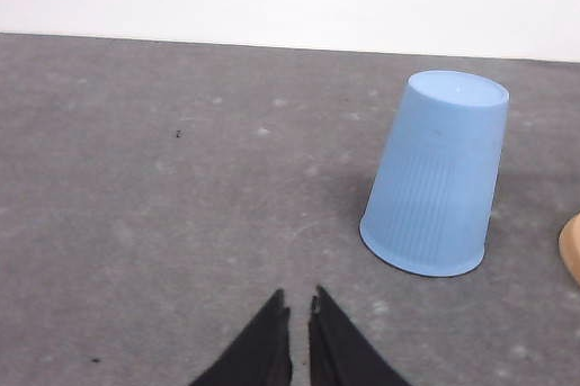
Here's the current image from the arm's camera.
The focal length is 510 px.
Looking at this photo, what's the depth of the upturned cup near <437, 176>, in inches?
Roughly 11.8 in.
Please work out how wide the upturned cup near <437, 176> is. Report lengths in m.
Roughly 0.072 m.
